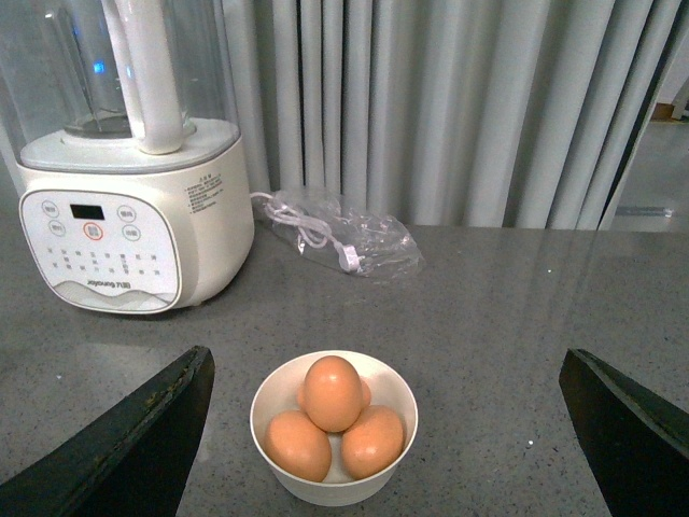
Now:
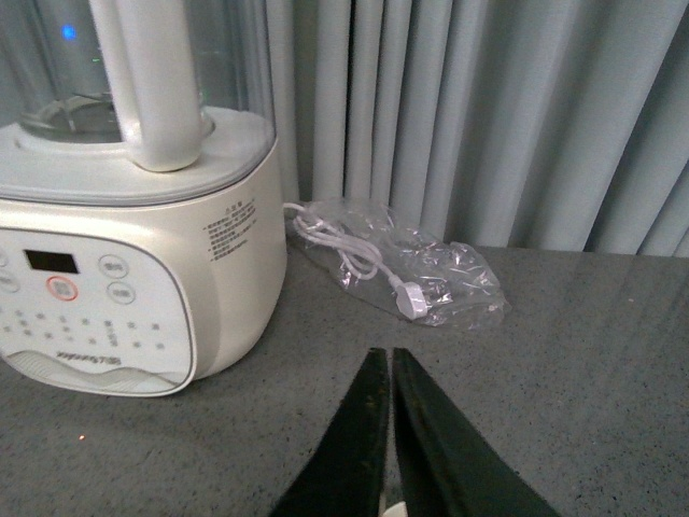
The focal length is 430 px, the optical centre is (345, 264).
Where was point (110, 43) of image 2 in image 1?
[125, 74]
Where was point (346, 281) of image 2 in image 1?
[301, 248]
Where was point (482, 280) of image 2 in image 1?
[403, 241]
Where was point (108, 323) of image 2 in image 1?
[122, 256]
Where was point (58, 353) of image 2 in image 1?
[88, 281]
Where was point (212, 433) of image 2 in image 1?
[194, 339]
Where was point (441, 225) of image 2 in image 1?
[383, 209]
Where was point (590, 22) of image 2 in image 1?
[481, 47]
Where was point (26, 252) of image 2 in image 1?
[71, 206]
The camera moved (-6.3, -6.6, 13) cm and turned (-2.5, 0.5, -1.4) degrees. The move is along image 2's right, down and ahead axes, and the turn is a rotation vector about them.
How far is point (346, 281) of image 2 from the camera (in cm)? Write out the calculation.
Match in image 1: (301, 248)
Lens distortion: small
With the camera's turn undone = (301, 248) rotated by (2.5, -0.5, 1.4) degrees = (298, 228)
Disparity in y = 228 - 281 = -53 px
Pixels from centre = 228 - 264 = -36 px
Depth = (focal length * move down - pixels from centre * move ahead) / disparity = (430 * (-6.6) - (-36) * 13) / (-53) = (-2838 - (-468)) / (-53) = -2370 / (-53) = 44.7 cm
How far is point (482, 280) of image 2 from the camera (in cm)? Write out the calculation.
Match in image 1: (403, 241)
Lens distortion: small
With the camera's turn undone = (403, 241) rotated by (2.5, -0.5, 1.4) degrees = (400, 224)
Disparity in x = 400 - 482 = -82 px
Pixels from centre = 400 - 345 = 55 px
Depth = (focal length * move right - pixels from centre * move ahead) / disparity = (430 * (-6.3) - 55 * 13) / (-82) = (-2709 - 715) / (-82) = -3424 / (-82) = 41.8 cm
